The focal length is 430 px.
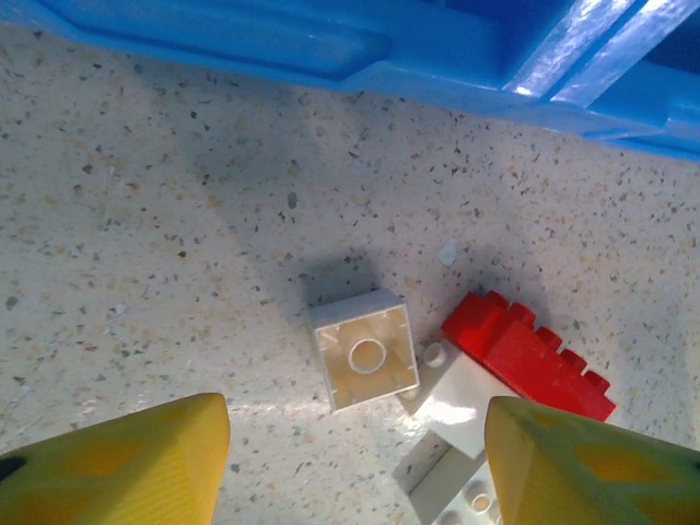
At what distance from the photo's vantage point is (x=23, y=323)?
0.136 meters

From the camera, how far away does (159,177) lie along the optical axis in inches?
5.40

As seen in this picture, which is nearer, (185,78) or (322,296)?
(185,78)

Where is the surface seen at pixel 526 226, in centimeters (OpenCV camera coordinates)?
(7.2, -1.4, 17.2)

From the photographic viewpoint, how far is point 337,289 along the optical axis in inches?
6.26

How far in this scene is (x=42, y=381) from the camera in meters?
0.141

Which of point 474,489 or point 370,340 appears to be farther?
point 474,489

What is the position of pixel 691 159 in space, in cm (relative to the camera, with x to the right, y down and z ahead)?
(12.8, -3.8, 15.7)

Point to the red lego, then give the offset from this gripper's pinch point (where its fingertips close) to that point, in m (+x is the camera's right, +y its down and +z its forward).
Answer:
(527, 359), offset (0.061, 0.000, 0.055)

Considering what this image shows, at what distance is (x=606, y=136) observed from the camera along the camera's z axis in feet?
0.437

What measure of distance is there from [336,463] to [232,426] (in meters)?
0.046

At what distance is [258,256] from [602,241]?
145 mm

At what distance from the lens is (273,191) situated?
0.146 metres

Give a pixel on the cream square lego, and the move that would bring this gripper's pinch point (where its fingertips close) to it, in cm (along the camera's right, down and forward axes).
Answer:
(362, 350), offset (0.3, -0.5, 4.9)

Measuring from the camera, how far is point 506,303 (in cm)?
16.4

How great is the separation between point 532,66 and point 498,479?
0.089 m

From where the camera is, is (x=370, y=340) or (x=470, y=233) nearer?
(x=370, y=340)

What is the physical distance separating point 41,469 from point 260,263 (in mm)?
95

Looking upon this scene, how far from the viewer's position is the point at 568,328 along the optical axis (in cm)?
18.7
